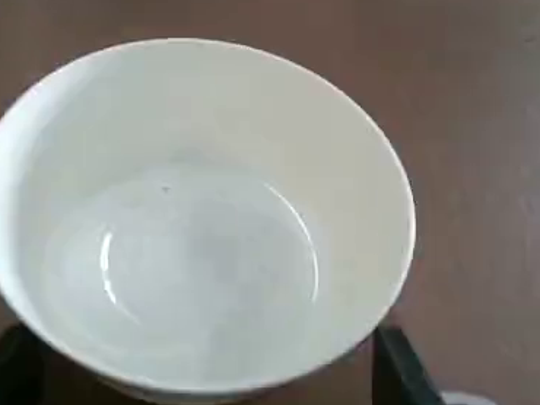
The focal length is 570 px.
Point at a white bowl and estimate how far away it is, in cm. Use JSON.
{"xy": [194, 211], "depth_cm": 19.9}
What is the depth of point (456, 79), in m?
0.276
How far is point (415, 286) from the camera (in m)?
0.196
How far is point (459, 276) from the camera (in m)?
0.201
